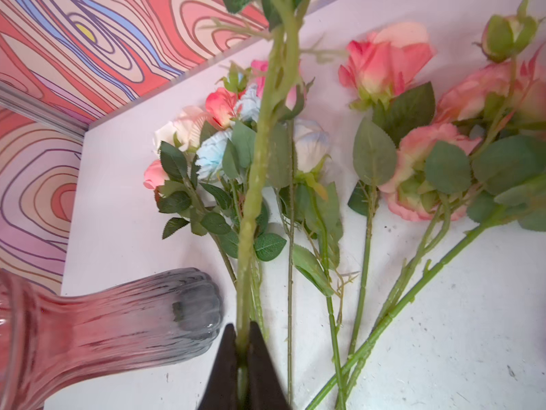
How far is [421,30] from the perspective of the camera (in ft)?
0.762

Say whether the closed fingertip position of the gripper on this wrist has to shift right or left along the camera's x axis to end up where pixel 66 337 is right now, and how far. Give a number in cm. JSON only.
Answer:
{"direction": "left", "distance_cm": 12.1}

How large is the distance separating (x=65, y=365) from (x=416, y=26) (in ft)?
1.238

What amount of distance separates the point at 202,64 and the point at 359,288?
44.6cm

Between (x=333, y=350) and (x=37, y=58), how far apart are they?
26.06 inches

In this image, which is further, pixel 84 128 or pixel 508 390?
pixel 84 128

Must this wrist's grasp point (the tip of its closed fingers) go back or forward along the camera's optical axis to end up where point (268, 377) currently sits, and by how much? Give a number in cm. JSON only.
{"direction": "back", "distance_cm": 2.7}

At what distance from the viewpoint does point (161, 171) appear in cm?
33.6

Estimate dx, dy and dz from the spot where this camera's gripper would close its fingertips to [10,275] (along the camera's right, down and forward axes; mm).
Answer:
(-149, -9, 26)

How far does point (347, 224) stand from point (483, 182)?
109 mm

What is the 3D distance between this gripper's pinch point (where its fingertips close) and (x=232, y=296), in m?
0.215

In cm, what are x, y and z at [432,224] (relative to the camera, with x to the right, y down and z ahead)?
(13.0, 1.6, 21.4)

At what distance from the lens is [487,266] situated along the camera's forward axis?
22.3 centimetres

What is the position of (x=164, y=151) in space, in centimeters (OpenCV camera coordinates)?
(-15.8, -7.3, 31.2)

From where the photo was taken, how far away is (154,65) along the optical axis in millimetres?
427

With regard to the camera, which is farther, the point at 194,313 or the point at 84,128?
the point at 84,128

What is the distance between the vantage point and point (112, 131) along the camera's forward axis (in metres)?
0.483

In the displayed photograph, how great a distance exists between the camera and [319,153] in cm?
25.6

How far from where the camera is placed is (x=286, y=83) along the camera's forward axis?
82 millimetres

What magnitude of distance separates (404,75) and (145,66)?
0.450m

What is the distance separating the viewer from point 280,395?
61mm

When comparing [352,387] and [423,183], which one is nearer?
[423,183]

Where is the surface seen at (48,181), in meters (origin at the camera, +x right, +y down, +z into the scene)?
(-0.553, -0.055, 0.486)

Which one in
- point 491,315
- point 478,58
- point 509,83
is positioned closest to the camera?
point 509,83

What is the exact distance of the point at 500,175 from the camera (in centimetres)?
19.6

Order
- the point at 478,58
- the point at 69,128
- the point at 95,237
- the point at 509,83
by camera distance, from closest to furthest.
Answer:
the point at 509,83
the point at 478,58
the point at 95,237
the point at 69,128

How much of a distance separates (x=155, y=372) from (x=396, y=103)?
1.457 feet
